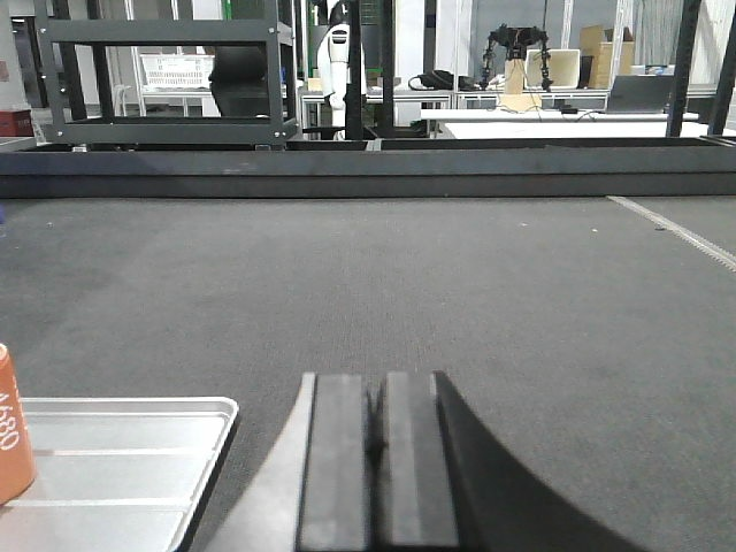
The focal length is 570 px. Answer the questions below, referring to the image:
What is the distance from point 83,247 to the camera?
0.761 m

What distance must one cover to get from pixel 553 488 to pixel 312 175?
75.4cm

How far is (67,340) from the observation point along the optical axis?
50.4 cm

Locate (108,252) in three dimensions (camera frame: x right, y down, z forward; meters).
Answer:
(-0.335, -0.005, 0.740)

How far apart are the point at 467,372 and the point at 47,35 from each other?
1.540 metres

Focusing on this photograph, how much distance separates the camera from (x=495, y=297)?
1.931ft

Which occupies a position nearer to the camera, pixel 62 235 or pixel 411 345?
pixel 411 345

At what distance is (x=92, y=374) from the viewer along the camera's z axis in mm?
453

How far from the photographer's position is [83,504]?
1.036 feet

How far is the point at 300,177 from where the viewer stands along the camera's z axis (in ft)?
3.285

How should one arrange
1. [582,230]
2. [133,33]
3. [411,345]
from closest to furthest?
1. [411,345]
2. [582,230]
3. [133,33]

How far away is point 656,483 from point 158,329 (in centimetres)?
41.7

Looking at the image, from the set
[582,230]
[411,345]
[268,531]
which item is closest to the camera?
[268,531]

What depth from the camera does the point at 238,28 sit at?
143.4 cm

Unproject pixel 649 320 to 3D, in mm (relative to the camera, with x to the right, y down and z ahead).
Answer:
(266, 60, 534)

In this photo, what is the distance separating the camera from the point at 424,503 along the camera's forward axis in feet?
0.247

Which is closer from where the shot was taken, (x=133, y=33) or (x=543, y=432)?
(x=543, y=432)

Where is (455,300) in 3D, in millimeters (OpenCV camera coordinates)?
(93, 46, 581)

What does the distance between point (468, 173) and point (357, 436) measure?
0.930 meters

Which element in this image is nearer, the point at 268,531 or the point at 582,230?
the point at 268,531

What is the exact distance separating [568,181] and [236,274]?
619 mm

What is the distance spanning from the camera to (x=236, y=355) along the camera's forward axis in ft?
1.565

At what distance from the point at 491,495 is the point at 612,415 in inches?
14.41
